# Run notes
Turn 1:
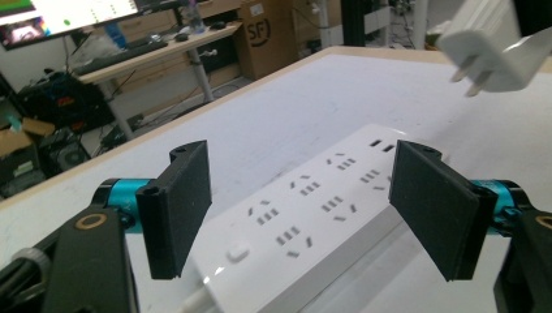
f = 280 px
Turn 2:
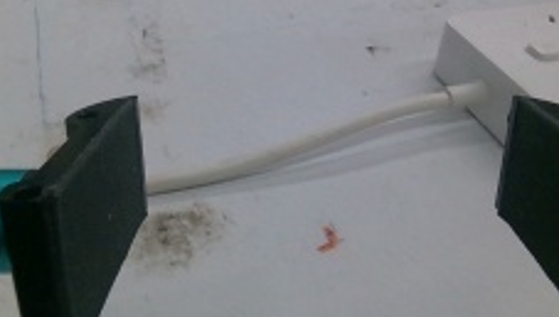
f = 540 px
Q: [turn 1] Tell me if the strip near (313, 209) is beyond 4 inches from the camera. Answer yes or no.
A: Yes.
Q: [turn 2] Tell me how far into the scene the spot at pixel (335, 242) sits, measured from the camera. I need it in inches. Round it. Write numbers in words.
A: Seven inches.
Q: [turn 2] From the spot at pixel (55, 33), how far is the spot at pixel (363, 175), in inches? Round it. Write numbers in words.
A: Eight inches.
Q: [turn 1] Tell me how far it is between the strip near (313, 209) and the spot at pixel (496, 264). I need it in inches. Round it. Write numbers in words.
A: Five inches.
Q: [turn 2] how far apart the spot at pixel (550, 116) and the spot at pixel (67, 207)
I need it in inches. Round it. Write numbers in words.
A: Three inches.
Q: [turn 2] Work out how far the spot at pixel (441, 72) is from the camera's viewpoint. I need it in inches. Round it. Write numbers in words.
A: Ten inches.
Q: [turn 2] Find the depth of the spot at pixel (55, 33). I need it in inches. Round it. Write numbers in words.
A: Twelve inches.
